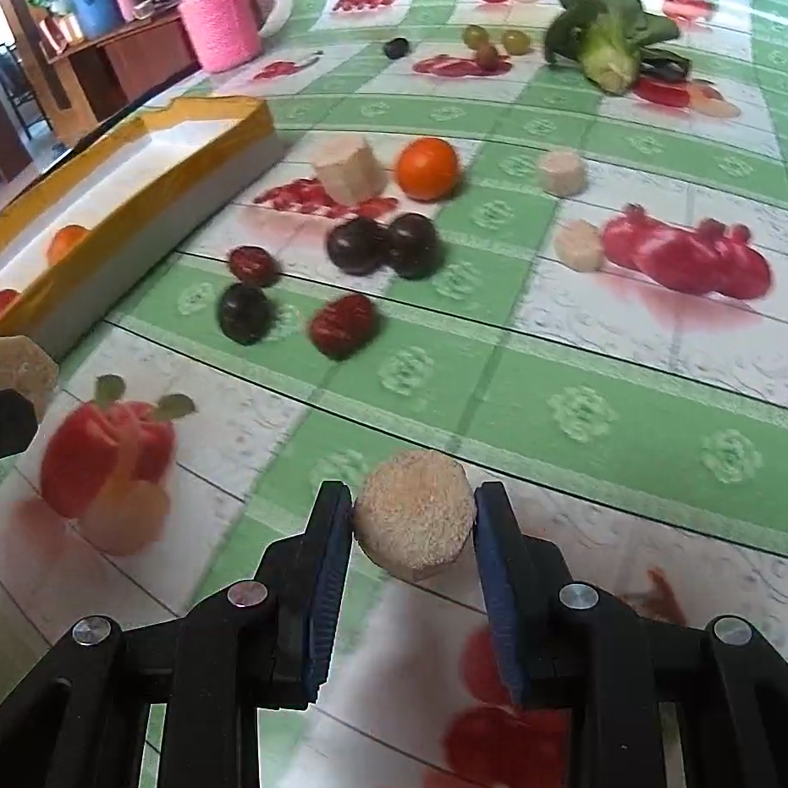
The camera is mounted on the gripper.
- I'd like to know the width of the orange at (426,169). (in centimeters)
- 3.2 cm or so.
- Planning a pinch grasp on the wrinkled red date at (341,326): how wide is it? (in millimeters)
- I'd put it at 28 mm.
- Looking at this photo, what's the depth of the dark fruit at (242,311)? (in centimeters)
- It's roughly 21.4 cm from the lens.
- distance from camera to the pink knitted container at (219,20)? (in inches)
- Roughly 18.2 in.
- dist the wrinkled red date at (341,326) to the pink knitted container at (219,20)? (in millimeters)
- Just about 483 mm.
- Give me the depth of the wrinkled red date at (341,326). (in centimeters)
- It's roughly 20.4 cm from the lens.
